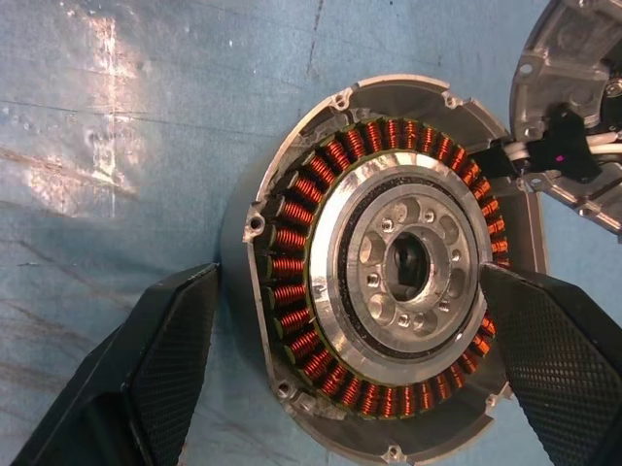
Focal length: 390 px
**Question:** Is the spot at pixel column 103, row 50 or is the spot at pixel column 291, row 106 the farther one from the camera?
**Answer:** the spot at pixel column 291, row 106

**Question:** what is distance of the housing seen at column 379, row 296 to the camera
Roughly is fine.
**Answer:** 98 millimetres

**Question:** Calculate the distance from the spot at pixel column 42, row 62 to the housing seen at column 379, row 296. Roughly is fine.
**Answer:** 99 millimetres

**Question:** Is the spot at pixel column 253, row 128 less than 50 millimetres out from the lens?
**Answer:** no

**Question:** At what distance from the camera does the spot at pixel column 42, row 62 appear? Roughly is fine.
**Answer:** 87 millimetres

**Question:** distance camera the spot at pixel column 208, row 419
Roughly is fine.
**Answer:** 104 millimetres

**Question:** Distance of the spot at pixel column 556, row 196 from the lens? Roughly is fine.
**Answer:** 118 millimetres

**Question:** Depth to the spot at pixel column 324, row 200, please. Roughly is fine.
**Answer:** 94 millimetres

